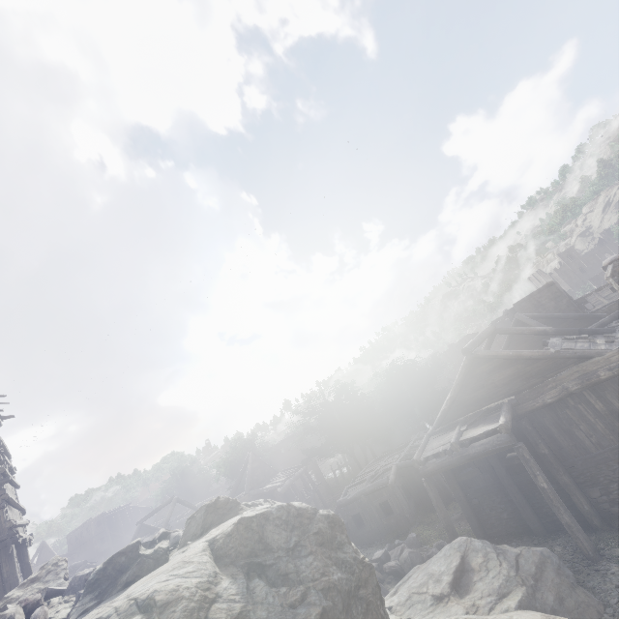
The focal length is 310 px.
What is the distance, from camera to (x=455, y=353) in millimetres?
72938

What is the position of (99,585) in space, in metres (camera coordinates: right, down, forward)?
(-3.95, 5.19, 5.82)

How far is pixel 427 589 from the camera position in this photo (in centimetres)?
1007

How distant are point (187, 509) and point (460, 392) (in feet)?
160

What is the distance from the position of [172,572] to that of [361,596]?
3.82 m

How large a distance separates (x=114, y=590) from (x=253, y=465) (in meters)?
26.9

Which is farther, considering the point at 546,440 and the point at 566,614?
the point at 546,440

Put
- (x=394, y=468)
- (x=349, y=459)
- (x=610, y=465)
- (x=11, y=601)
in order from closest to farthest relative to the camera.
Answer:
(x=11, y=601) < (x=610, y=465) < (x=394, y=468) < (x=349, y=459)

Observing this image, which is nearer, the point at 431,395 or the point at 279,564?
the point at 279,564

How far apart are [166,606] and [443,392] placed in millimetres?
34540

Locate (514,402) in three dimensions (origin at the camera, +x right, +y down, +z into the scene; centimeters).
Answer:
(910, 415, 1377)

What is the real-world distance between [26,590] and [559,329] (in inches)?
916

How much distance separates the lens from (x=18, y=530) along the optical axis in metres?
12.5

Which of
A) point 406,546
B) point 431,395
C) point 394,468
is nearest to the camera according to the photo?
point 406,546

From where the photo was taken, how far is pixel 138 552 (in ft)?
20.2

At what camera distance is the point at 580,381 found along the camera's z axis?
12.2 metres

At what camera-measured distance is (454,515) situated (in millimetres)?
18453

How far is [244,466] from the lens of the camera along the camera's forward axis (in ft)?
101

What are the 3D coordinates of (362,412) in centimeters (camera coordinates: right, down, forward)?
(678, 1324, 3978)

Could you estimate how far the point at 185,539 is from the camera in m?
7.35

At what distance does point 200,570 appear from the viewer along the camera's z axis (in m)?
5.08

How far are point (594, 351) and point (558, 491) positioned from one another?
595 centimetres
